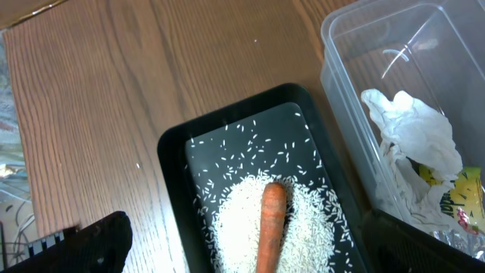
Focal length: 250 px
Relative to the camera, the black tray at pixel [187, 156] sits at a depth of 31.9 cm.
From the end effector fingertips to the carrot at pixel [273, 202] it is 17.8 cm.
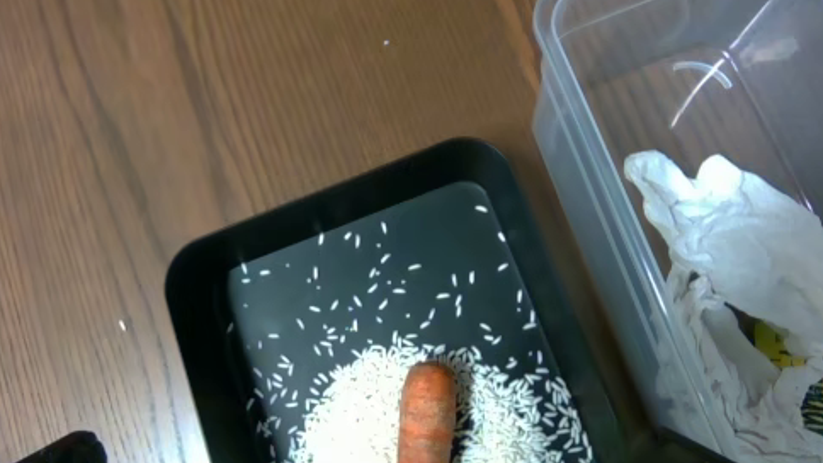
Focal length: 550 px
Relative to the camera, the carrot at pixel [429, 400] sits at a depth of 26.6 cm.
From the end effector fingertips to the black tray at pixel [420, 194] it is 22.9 cm.
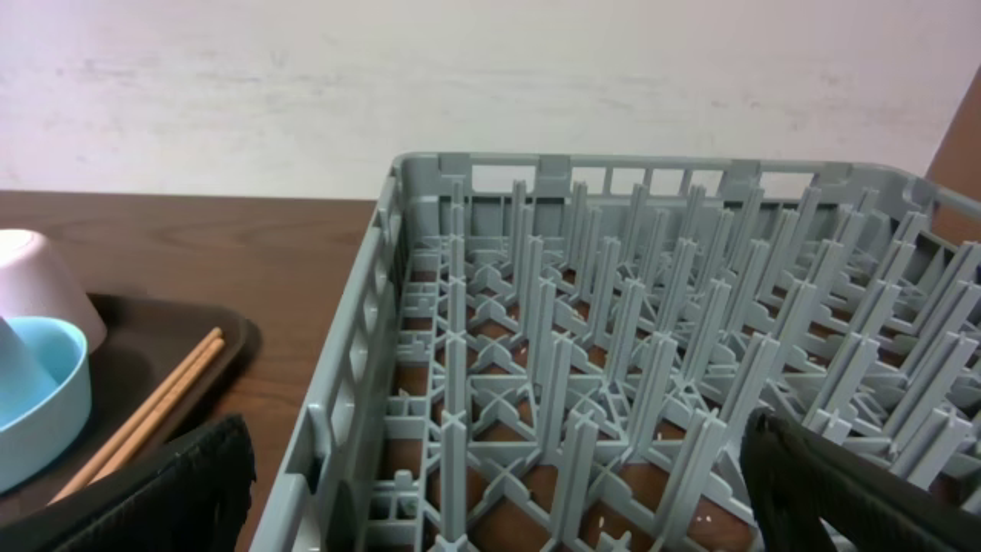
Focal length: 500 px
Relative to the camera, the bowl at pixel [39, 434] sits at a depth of 25.5 cm.
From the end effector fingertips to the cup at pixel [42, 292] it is 35.7 cm.
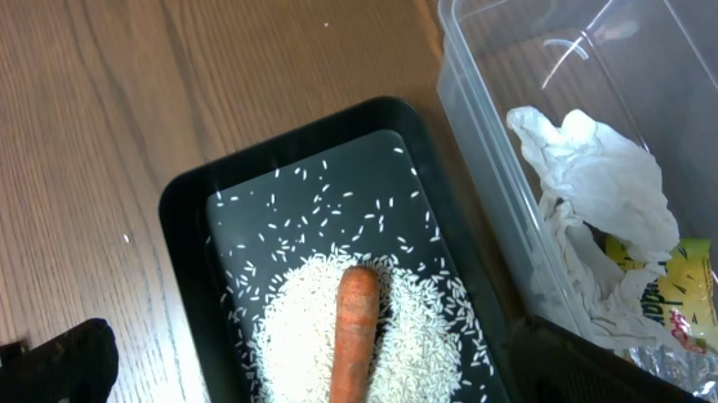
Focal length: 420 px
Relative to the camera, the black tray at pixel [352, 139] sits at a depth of 31.0 cm.
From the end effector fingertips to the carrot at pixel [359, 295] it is 17.7 cm.
